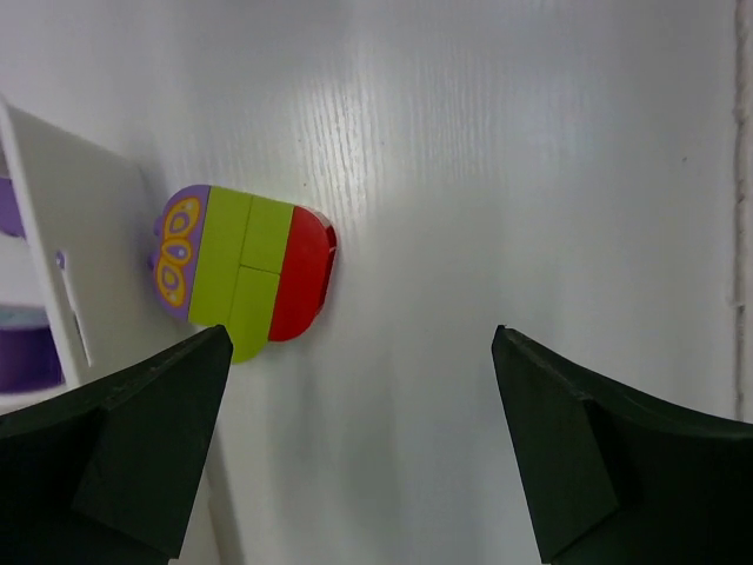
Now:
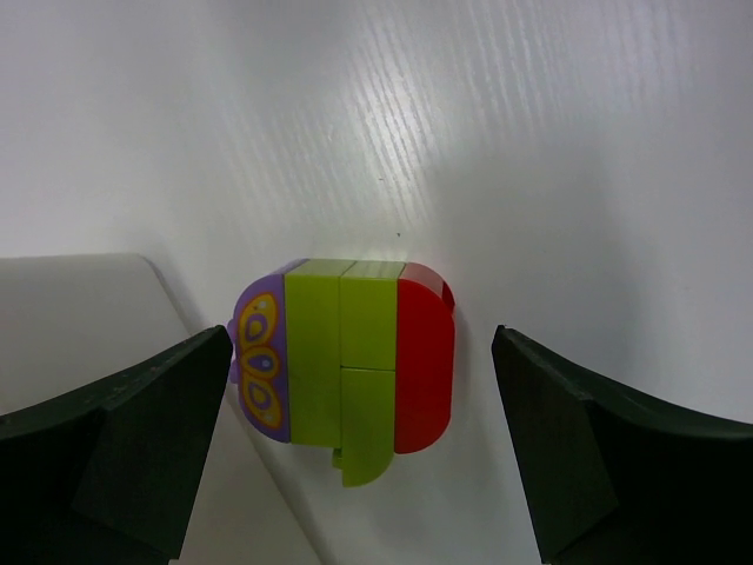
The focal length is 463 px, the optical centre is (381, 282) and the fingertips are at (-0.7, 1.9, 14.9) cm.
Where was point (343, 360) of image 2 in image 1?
[242, 260]
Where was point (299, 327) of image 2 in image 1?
[214, 229]
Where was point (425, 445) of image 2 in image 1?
[291, 337]
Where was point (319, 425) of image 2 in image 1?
[213, 309]
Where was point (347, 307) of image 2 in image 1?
[253, 221]
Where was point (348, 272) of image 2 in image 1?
[260, 195]
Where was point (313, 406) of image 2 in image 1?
[211, 293]
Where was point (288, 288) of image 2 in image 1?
[212, 197]
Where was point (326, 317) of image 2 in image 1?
[236, 225]
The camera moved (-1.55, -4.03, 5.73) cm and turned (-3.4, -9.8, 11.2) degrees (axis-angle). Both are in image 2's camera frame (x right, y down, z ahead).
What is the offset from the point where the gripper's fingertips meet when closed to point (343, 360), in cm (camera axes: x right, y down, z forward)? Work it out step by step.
Same point in image 1: (242, 260)
Lens distortion: small
Without the rotation = (242, 260) rotated by (3.4, 9.8, -11.2) degrees = (320, 253)
Shift in y = 253 - 360 = -107 px
Pixels from centre = 253 - 282 = -29 px
Depth = (focal length * move down - pixels from centre * move ahead) / shift = (463 * (-4.03) - (-29) * 5.73) / (-107) = (-1865.89 - (-166.17)) / (-107) = -1699.72 / (-107) = 15.9 cm
Right of the camera = (x - centre x) * depth / focal length = (343 - 381) * 15.9 / 463 = -1.3 cm
Down from the camera = (y - centre y) * depth / focal length = (360 - 282) * 15.9 / 463 = 2.7 cm
Offset = (right, down, depth) - fingertips = (-1.3, 2.7, 15.9) - (-0.7, 1.9, 14.9) = (-0.6, 0.8, 1.0) cm
Between the fingers? maybe
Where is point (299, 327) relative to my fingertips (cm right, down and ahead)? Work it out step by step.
Same point in image 1: (214, 229)
Lens distortion: small
Without the rotation = (214, 229) rotated by (3.4, 9.8, -11.2) degrees = (289, 229)
Shift in y = 229 - 327 = -98 px
Pixels from centre = 229 - 282 = -53 px
Depth = (focal length * move down - pixels from centre * move ahead) / shift = (463 * (-4.03) - (-53) * 5.73) / (-98) = (-1865.89 - (-303.69)) / (-98) = -1562.2 / (-98) = 15.9 cm
Right of the camera = (x - centre x) * depth / focal length = (299 - 381) * 15.9 / 463 = -2.8 cm
Down from the camera = (y - centre y) * depth / focal length = (327 - 282) * 15.9 / 463 = 1.5 cm
Offset = (right, down, depth) - fingertips = (-2.8, 1.5, 15.9) - (-0.7, 1.9, 14.9) = (-2.1, -0.4, 1.0) cm
Between the fingers? maybe
